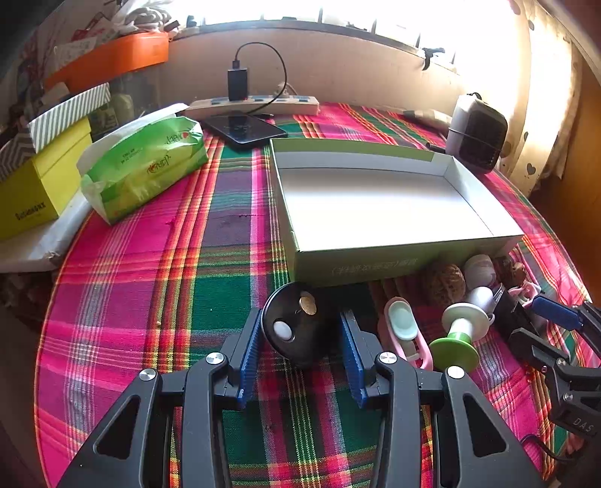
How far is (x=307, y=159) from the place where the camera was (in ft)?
0.737

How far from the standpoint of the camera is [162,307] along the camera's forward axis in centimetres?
12.4

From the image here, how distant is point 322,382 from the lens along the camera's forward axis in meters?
0.106

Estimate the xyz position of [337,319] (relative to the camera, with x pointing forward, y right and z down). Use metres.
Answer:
(0.118, 0.020, 0.034)

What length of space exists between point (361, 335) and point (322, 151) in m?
0.190

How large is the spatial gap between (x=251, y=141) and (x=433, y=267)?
24.1 centimetres

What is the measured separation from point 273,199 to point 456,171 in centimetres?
24.2

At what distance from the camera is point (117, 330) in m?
0.108

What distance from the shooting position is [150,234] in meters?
0.161

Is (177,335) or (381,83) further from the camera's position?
(381,83)

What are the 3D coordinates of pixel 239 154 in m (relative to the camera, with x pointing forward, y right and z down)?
(0.250, -0.072, -0.120)

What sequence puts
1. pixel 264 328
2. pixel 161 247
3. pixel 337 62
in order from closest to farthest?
pixel 264 328, pixel 161 247, pixel 337 62

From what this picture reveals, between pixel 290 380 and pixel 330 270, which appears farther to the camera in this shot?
pixel 330 270

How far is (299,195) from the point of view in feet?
0.655

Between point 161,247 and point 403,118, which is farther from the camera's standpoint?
point 403,118

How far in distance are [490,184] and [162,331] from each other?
496 mm

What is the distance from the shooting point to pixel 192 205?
185 mm

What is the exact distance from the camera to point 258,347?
103 mm

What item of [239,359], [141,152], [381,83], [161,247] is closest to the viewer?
[239,359]

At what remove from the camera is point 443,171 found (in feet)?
0.848

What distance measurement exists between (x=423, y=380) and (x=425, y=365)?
0.033 meters

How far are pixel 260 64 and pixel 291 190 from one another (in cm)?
45.1

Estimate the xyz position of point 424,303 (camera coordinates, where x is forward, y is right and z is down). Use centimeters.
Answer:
(14.1, 8.5, 3.3)
